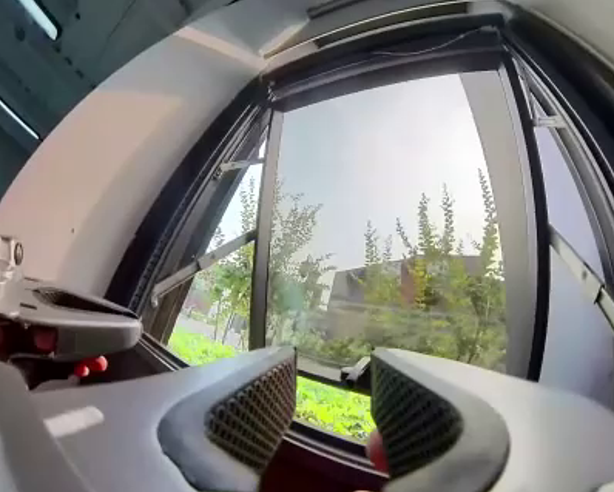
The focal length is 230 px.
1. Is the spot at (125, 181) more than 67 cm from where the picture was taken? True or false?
False
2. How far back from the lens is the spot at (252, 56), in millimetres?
I'd say 608 mm.
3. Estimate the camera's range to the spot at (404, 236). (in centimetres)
I'd say 48.8 cm.
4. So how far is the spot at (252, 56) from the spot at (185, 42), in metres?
0.249 m
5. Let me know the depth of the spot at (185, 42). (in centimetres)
About 42.0 cm.
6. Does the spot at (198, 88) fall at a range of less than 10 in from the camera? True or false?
False
